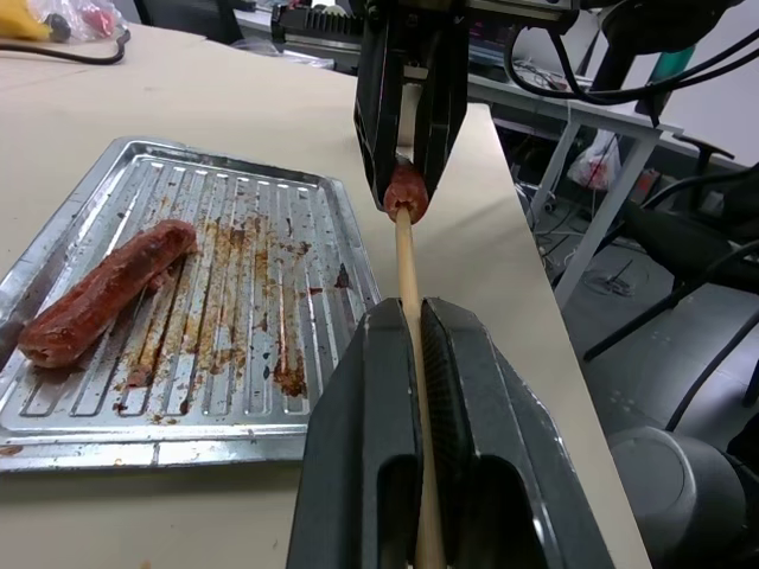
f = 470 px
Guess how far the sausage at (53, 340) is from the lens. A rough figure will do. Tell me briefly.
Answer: The distance between the lens and the sausage at (53, 340) is 6 inches.
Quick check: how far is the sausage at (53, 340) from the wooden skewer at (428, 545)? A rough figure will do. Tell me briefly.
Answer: The estimated distance from the wooden skewer at (428, 545) to the sausage at (53, 340) is 5 inches.
